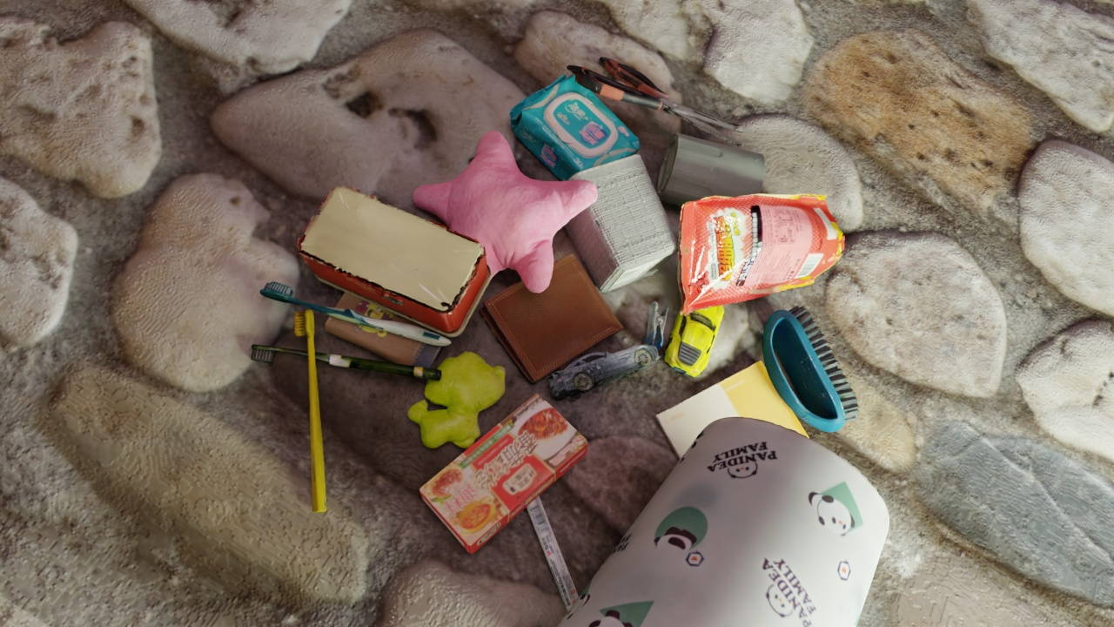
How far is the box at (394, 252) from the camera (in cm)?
76.4
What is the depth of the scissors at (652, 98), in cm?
93.5
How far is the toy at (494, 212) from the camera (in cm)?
83.4
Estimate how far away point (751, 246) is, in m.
0.838
